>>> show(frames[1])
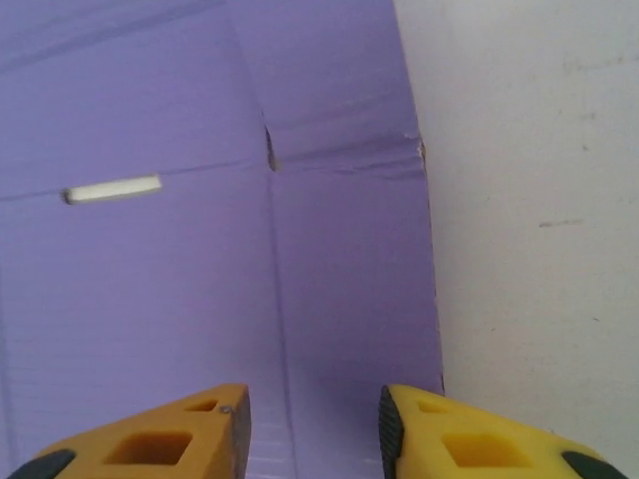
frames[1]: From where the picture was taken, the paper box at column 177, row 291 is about 12.2 cm away.
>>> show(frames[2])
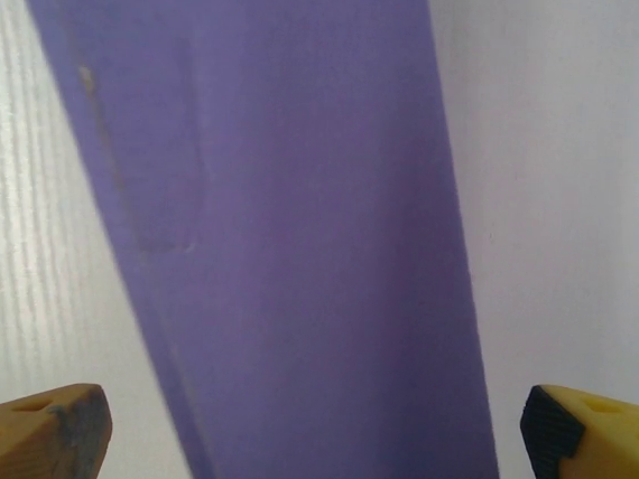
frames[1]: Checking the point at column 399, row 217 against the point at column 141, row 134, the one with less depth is the point at column 399, row 217.
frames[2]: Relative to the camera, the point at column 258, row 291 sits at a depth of 16.5 cm.
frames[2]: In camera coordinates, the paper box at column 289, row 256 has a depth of 16.4 cm.
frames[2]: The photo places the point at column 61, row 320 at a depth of 15.3 cm.
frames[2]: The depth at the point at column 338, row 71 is 15.5 cm.
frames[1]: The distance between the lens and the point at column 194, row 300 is 12.0 cm.
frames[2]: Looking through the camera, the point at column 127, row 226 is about 15.2 cm away.
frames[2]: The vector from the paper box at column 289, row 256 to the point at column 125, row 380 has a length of 7.7 cm.
